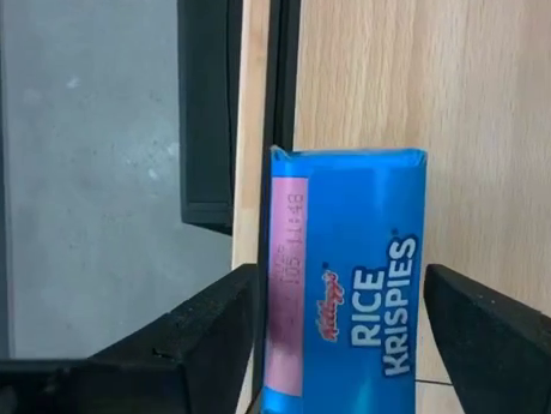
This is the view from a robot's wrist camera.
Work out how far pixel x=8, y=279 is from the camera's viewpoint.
1.36 m.

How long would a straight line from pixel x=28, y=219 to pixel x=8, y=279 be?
0.22 m.

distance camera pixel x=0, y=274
1.37 m.

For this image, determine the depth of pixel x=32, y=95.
1.27 m.

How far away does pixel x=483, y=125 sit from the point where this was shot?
0.19 m.

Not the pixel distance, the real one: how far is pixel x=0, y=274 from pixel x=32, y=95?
0.60 m.

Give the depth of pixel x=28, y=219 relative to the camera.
1.32 m.

